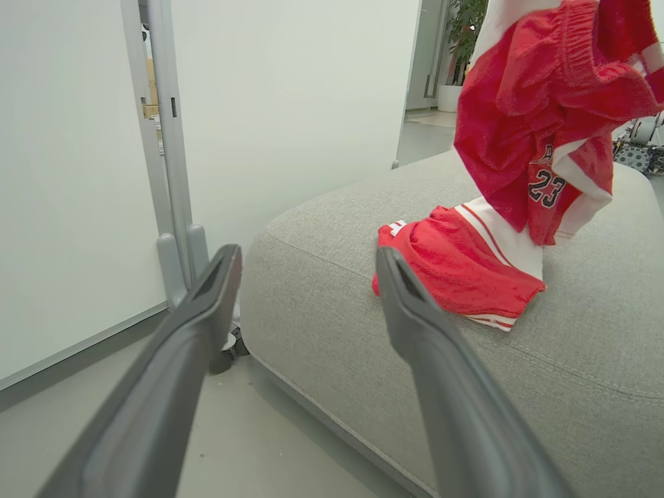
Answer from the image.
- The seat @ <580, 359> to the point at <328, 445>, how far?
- 40.0 cm.
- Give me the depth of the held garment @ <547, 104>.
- 27.5 cm.
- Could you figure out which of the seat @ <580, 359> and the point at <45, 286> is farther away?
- The point at <45, 286>.
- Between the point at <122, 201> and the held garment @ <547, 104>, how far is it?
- 63.1 cm.
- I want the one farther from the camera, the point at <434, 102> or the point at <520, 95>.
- The point at <434, 102>.
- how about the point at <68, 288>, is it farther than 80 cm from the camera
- No.
